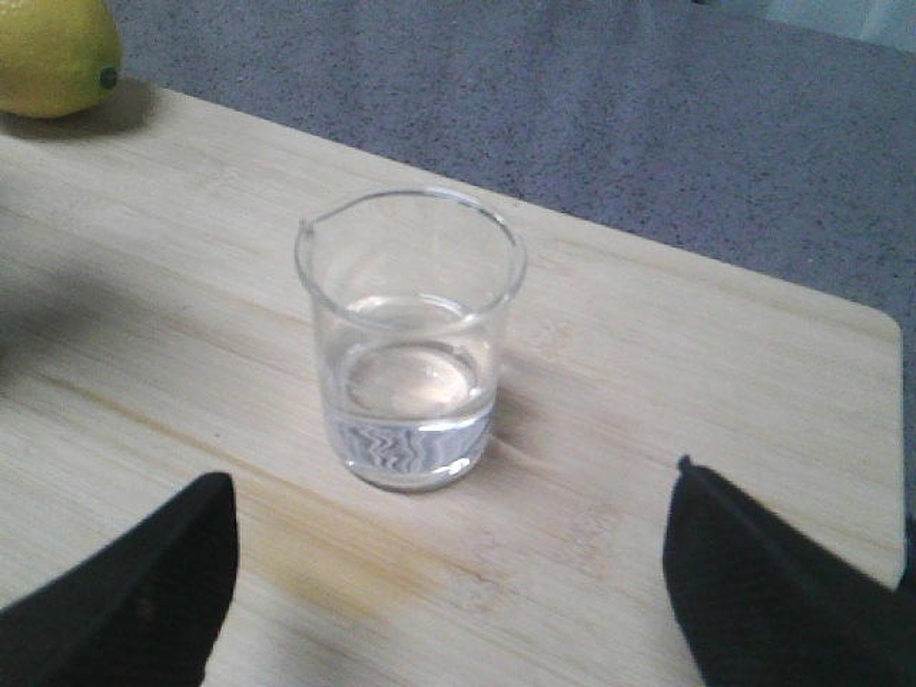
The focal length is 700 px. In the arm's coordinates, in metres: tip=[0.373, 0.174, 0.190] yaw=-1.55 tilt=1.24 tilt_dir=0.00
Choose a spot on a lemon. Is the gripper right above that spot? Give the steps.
Lemon: at (59, 43)
Spot straight below the gripper: (457, 652)
Offset right in the picture ≈ -0.142 m
Offset up in the picture ≈ 0.194 m
Picture right, in the arm's axes = (cos(yaw), sin(yaw)) = (cos(-1.55), sin(-1.55)) = (0.021, -1.000)
Picture up, in the arm's axes = (-sin(yaw), cos(yaw)) = (1.000, 0.021)
Move = offset right × picture right + offset up × picture up = -0.142 × (0.021, -1.000) + 0.194 × (1.000, 0.021) = (0.191, 0.146) m
Target = tip + move = (0.373, 0.174) + (0.191, 0.146) = (0.564, 0.320) m
Length of the move = √(0.191² + 0.146²) = 0.240 m
Lined up (within 0.02 m)? 0.240 ≥ 0.02, so no
